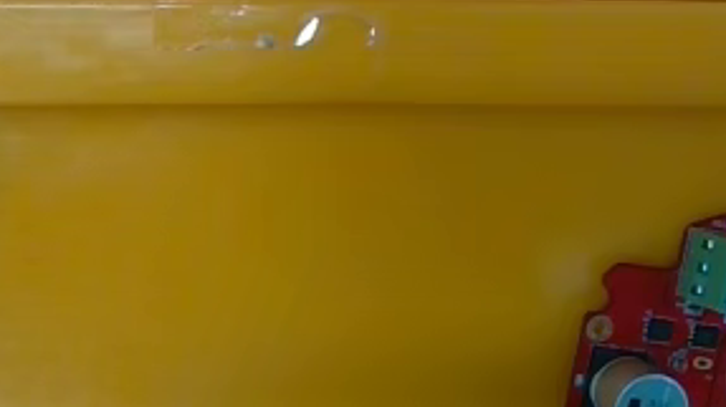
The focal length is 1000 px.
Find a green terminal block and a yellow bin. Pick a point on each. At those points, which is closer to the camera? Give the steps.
Green terminal block: at (707, 271), depth ≈ 21.5 cm
Yellow bin: at (180, 82), depth ≈ 14.1 cm
Depths: 14.1 < 21.5
Closer: yellow bin
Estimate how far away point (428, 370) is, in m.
0.227
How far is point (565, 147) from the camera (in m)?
0.213
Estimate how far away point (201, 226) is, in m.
0.215
